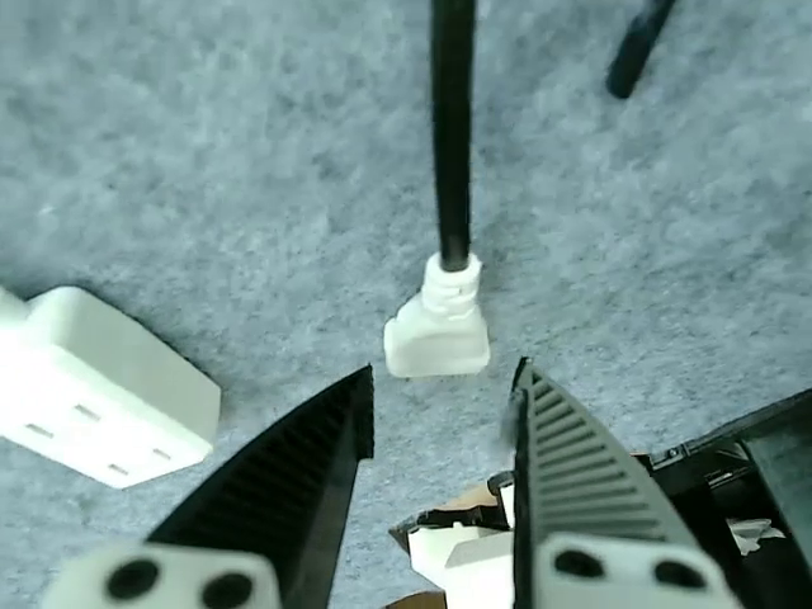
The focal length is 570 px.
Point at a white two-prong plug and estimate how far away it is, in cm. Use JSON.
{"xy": [438, 336], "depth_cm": 12.7}
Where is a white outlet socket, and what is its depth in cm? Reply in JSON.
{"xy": [103, 406], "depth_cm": 11.3}
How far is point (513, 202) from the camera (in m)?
0.11
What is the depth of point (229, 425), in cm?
16.4
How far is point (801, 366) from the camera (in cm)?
17.6
